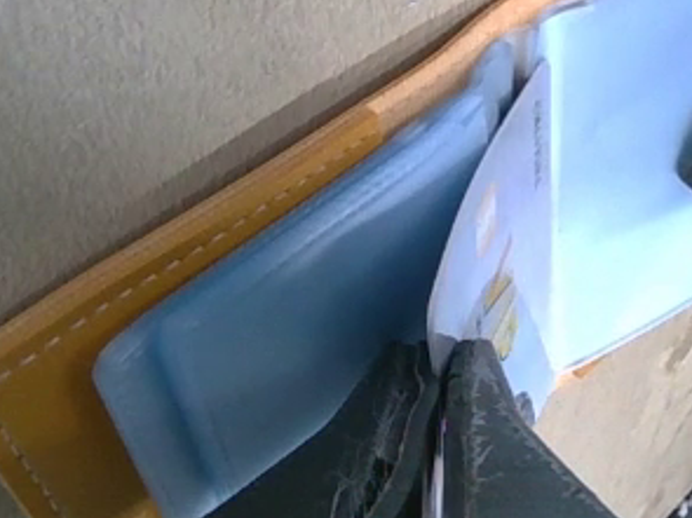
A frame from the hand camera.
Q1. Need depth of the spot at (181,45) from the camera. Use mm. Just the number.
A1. 110

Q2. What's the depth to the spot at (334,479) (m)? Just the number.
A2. 0.092

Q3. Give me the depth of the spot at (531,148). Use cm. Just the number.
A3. 15.7

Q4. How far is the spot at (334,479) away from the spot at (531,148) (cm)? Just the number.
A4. 8.1

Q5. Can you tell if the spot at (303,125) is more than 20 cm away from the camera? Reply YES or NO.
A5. NO

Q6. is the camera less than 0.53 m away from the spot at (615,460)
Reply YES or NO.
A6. YES

